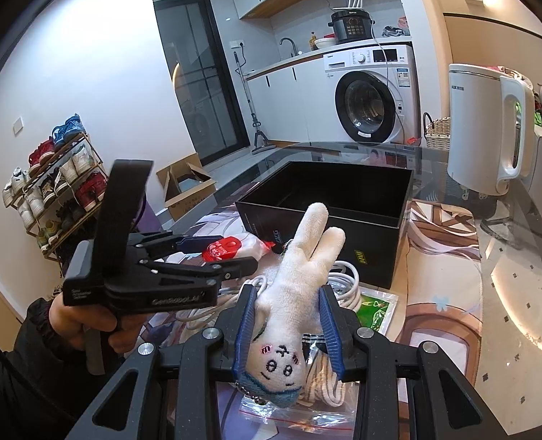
Query: Is the surface at (144, 148) at a shallower depth than the surface at (300, 357)?
Result: no
Query: Determine the additional camera distance of the surface at (344, 66) over the surface at (198, 346). (in inches)
Result: about 39.6 in
Query: Which is further off, the surface at (210, 413) or the surface at (228, 155)?
Result: the surface at (228, 155)
Query: Between the surface at (210, 413) and the surface at (228, 155), what's the distance? (in inches)
Result: about 97.5 in
